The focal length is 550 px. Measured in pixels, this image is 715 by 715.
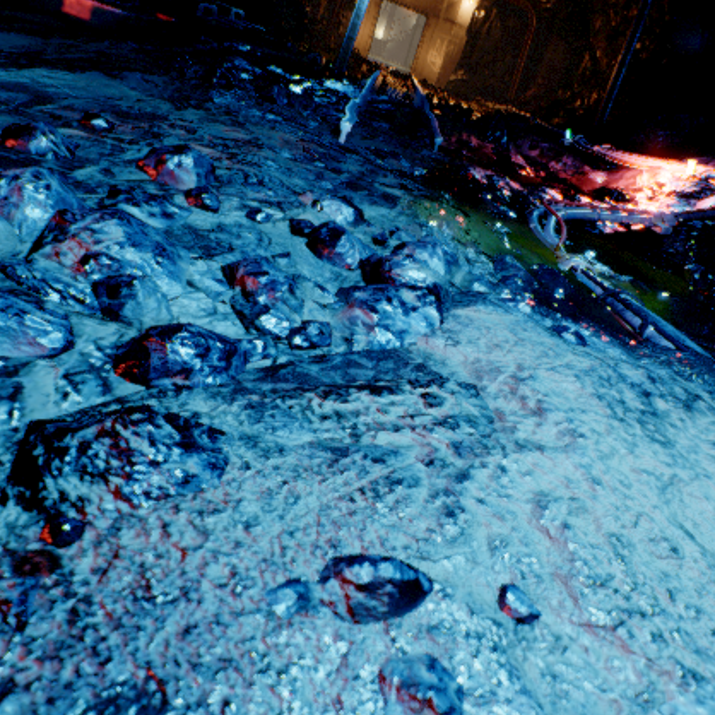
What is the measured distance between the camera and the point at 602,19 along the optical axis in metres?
13.5

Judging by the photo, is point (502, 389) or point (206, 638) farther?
point (502, 389)

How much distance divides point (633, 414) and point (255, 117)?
3.04 meters

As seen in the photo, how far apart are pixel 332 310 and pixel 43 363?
77cm

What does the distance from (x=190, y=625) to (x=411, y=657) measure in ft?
0.84

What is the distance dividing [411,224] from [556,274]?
0.81 metres

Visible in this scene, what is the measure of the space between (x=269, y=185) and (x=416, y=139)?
3982mm

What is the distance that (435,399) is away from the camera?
1.24 m

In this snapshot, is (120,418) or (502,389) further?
(502,389)

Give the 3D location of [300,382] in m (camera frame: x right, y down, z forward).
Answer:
(-0.12, 0.05, 1.21)

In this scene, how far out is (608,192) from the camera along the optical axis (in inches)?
225

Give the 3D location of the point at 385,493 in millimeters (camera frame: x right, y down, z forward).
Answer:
(50, 224, 897)

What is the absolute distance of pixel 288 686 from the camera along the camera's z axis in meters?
0.58

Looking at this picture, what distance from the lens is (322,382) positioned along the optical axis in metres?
1.22

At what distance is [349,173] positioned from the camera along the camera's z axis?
3.15 metres

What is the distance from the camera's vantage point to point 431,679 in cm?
61

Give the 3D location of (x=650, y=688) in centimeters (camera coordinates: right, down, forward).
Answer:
(39, 43, 68)

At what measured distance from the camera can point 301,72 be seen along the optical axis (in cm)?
825

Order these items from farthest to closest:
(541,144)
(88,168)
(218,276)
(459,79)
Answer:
(459,79) → (541,144) → (88,168) → (218,276)

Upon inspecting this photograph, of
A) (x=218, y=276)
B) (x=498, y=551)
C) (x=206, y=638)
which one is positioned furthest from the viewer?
(x=218, y=276)

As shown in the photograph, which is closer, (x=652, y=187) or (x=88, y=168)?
(x=88, y=168)

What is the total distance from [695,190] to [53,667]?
608 centimetres

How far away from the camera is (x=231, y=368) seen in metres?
1.17
